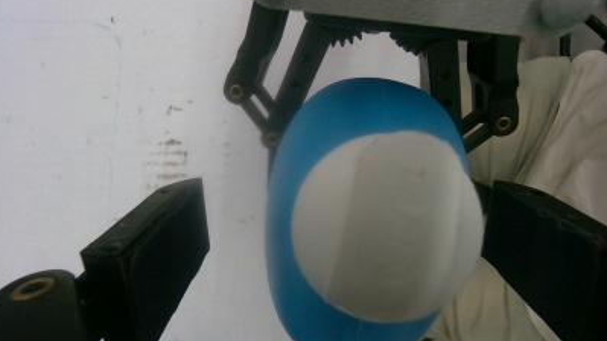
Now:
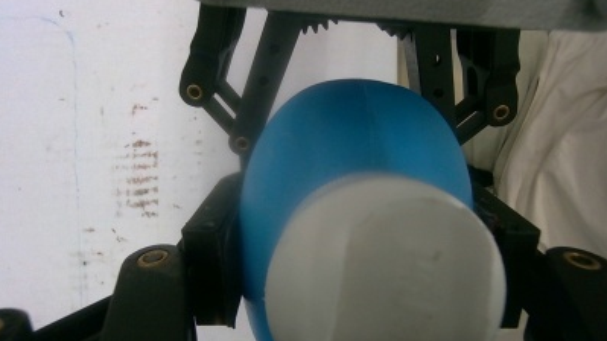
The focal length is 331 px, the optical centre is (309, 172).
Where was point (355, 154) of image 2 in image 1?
moved
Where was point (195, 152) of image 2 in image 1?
[222, 154]
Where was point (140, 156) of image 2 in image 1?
[171, 153]
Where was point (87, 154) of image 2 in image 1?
[123, 149]
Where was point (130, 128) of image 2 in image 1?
[164, 127]
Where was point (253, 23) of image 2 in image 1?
[289, 37]
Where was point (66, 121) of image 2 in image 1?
[107, 117]
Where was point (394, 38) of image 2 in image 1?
[418, 58]
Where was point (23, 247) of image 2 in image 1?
[58, 231]
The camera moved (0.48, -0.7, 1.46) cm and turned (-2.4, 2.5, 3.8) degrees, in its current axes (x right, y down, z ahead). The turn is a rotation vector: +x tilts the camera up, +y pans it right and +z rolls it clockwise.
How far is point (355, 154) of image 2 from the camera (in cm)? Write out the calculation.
In image 1: it moved, so can't triangulate
Estimated depth ≈ 6.6 cm
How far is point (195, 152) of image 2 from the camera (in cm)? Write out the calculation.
In image 1: (222, 154)
Lens distortion: small
Corrected for the turn = (222, 154) rotated by (2.4, -2.5, -3.8) degrees = (205, 146)
Parallax in x = 205 - 195 = 10 px
Pixels from centre = 205 - 309 = -104 px
Depth = (focal length * move right - pixels from centre * move ahead) / parallax = (331 * 0.48 - (-104) * 1.46) / 10 = (158.88 - (-151.84)) / 10 = 310.72 / 10 = 31.1 cm
